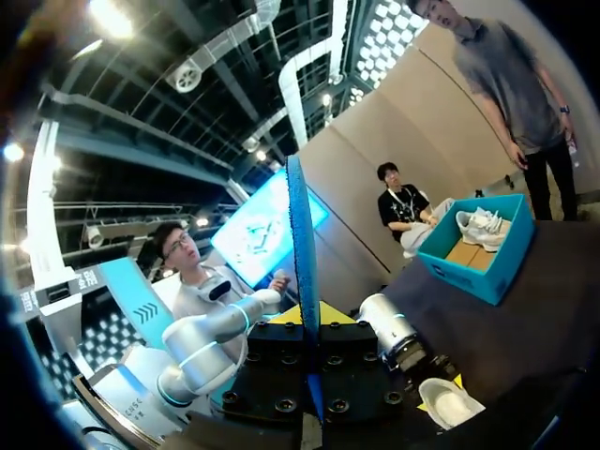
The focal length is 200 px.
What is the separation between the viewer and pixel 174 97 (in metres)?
3.205

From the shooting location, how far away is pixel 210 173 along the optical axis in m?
5.875

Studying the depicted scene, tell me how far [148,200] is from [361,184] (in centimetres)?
565.6

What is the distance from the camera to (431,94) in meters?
1.397

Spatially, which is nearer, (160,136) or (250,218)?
(250,218)

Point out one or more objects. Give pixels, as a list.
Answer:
- insole (299, 233)
- shoe (451, 399)

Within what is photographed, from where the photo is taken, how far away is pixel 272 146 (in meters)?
6.764

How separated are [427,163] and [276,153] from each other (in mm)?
6615

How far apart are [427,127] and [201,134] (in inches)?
234.21

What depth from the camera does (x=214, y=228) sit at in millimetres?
6582

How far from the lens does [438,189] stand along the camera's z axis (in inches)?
74.23

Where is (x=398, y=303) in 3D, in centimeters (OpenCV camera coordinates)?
(35.8, 30.5, 73.4)

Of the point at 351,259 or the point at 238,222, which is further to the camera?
the point at 351,259

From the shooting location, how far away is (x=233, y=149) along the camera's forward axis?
632.5 cm

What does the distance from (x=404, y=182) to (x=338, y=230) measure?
88.6cm

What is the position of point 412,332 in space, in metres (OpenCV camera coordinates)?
(0.246, 0.254, 0.401)

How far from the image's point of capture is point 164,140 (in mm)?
3911
